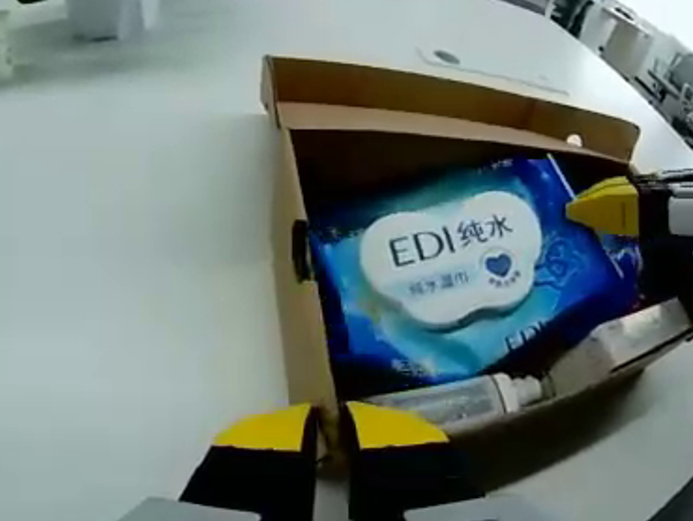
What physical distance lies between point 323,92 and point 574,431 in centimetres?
33.9

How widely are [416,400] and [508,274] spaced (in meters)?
0.083

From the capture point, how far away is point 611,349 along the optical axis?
18.6cm

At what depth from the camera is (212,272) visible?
241 mm

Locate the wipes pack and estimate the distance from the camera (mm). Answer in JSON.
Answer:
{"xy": [469, 276], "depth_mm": 209}

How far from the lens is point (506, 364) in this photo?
0.671 feet

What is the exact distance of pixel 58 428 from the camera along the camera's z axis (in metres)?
0.161

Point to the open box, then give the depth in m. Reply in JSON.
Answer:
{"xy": [304, 263], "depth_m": 0.165}

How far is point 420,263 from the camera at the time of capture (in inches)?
8.43

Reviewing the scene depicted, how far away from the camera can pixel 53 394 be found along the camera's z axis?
17.1 cm

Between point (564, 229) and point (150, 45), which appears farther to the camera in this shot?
point (150, 45)

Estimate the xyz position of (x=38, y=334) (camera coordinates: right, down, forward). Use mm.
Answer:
(-188, 50, 187)

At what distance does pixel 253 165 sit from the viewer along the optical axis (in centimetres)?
30.4

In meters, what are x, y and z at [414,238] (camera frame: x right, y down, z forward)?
(0.038, -0.012, 0.220)

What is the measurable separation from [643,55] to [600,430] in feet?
17.210

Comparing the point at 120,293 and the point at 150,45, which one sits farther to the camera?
the point at 150,45

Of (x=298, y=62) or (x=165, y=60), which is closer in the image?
(x=298, y=62)

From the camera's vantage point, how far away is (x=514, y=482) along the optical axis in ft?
0.648

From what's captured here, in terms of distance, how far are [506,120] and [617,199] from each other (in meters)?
0.240
